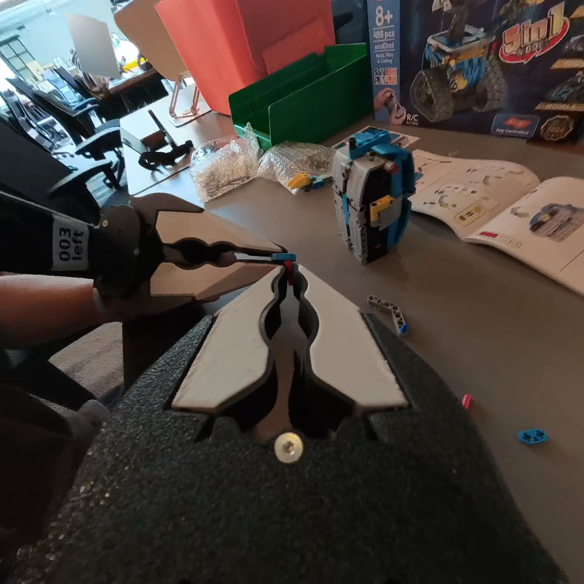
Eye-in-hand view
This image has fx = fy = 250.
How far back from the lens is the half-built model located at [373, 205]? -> Looking through the camera, the half-built model located at [373, 205] is about 23.0 cm away.
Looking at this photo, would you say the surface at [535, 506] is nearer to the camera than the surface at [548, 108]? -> yes
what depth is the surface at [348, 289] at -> The range from the camera to the surface at [348, 289] is 27.5 cm.
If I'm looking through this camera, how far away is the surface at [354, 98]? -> Along the camera's viewing axis, the surface at [354, 98] is 49.6 cm out.
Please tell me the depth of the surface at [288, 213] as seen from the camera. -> The z-distance from the camera to the surface at [288, 213] is 39.6 cm.
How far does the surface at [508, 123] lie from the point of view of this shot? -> In this image, the depth of the surface at [508, 123] is roughly 34.9 cm.
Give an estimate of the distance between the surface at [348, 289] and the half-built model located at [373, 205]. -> A string stretched from the surface at [348, 289] to the half-built model located at [373, 205] would measure 9.2 cm.
